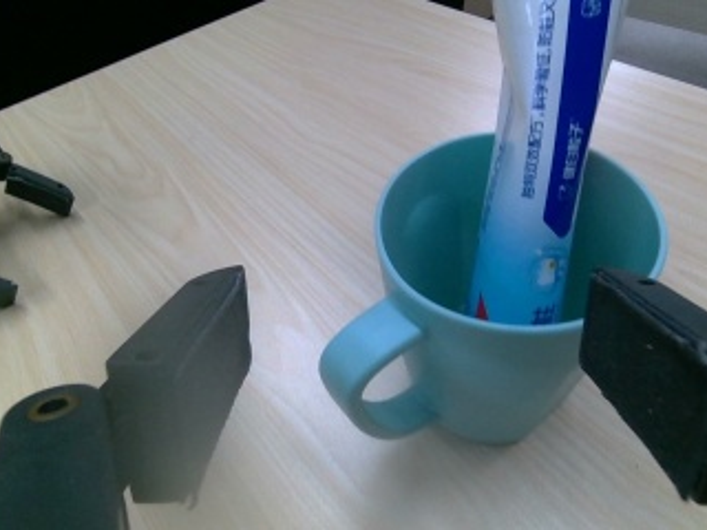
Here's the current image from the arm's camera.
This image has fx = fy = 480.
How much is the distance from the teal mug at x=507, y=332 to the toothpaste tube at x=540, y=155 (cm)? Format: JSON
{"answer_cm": 5.1}
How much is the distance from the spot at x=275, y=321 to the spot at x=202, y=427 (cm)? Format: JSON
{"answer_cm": 18.4}
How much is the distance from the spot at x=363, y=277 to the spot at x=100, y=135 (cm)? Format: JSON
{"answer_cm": 28.2}
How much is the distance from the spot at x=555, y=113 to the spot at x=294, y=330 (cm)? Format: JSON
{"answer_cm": 16.8}
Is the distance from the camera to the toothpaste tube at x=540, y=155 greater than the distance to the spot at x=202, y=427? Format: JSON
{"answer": true}
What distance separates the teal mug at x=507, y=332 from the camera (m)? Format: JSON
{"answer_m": 0.121}
